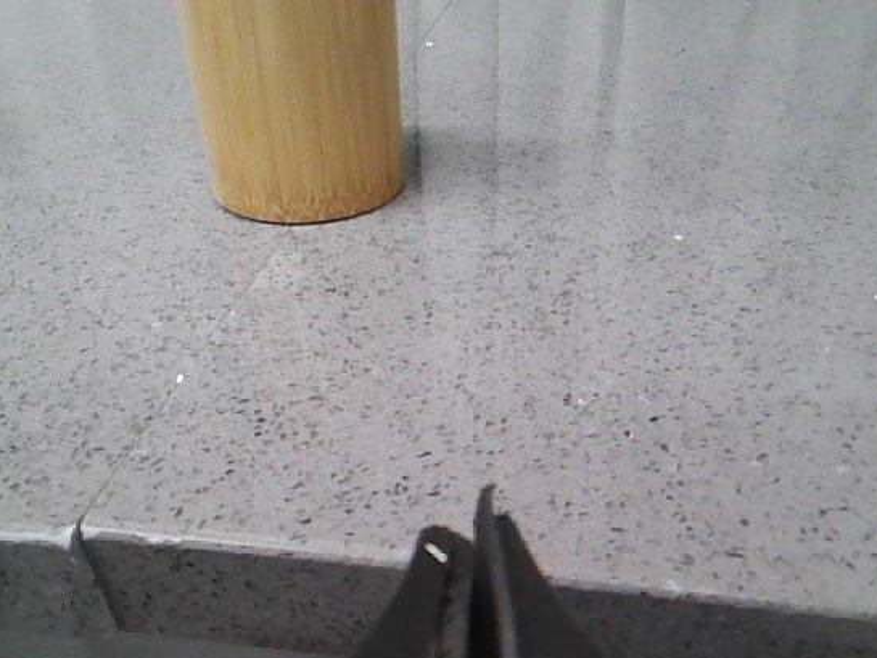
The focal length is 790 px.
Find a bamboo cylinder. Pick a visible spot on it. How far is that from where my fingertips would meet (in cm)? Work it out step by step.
Where the fingertips would meet: pixel (475, 584), depth ≈ 11.7 cm
Bamboo cylinder: pixel (293, 76), depth ≈ 27.6 cm
Ahead = object depth - fingertip depth = 27.6 - 11.7 = 15.9 cm
Right of the fingertips ≈ -5.9 cm
Down from the fingertips ≈ -13.3 cm
Straight-line distance = √(ahead² + right² + down²) = √(15.9² + (-5.9)² + (-13.3)²) = 21.6 cm
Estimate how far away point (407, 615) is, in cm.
8.7
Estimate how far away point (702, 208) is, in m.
0.315
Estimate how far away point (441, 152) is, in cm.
37.1
